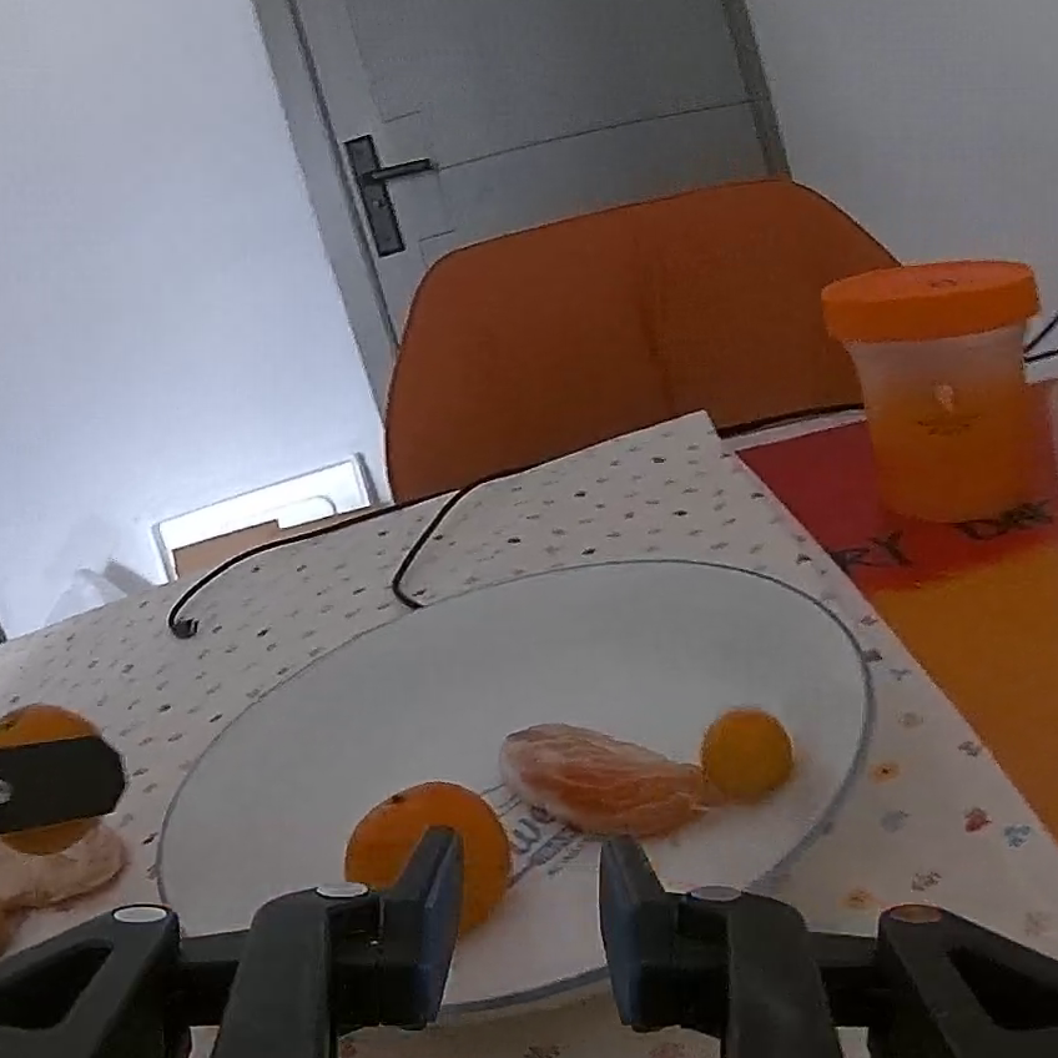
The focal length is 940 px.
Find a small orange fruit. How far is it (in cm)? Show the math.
Location: (747, 747)
Endpoints: (716, 786), (779, 722)
Apparent span = √((779 - 716)² + (786 - 722)²) = 90 px
Real span ≈ 2.3 cm
Depth = focal length · real span / apparent span = 940 · 2.3 / 90 = 24.0 cm
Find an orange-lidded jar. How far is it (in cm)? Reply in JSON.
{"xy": [935, 336], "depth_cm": 34.6}
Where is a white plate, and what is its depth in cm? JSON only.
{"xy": [636, 651], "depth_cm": 31.6}
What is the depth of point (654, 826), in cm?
24.5
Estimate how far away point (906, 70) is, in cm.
102.0
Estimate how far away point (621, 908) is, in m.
0.104
